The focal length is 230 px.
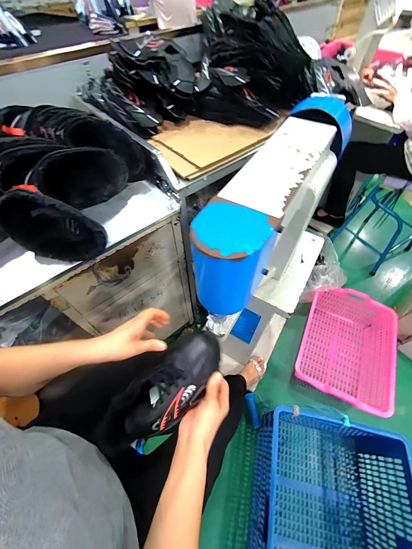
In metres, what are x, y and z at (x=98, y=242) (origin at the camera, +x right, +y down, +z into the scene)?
(-0.216, -0.063, 0.460)

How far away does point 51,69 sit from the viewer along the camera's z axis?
2.417 ft

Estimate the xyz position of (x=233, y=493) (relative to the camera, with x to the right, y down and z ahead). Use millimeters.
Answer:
(102, 813, 848)

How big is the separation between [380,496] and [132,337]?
97.9cm

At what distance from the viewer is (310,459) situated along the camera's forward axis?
0.883 meters

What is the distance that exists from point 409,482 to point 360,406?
211 mm

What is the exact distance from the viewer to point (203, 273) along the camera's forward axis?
1.084ft

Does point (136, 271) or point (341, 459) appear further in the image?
point (341, 459)

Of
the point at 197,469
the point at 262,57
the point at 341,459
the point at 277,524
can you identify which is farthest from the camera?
the point at 341,459

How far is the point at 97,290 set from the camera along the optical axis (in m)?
0.584

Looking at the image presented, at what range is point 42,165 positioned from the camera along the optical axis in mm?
489

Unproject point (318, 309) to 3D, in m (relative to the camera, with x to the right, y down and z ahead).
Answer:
(0.596, 0.185, 1.208)

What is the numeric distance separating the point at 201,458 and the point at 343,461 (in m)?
0.885

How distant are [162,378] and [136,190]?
47.1cm

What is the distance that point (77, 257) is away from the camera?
480 mm

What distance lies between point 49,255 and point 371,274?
1554 mm

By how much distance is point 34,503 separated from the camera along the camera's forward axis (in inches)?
7.79

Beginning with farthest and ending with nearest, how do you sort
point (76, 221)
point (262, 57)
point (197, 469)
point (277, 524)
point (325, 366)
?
point (325, 366) → point (277, 524) → point (262, 57) → point (76, 221) → point (197, 469)

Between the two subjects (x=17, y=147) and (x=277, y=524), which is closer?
(x=17, y=147)

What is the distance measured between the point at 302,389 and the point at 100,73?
1440mm

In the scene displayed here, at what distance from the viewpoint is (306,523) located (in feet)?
2.576

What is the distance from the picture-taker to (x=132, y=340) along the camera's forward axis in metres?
0.386

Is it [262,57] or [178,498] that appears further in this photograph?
[262,57]
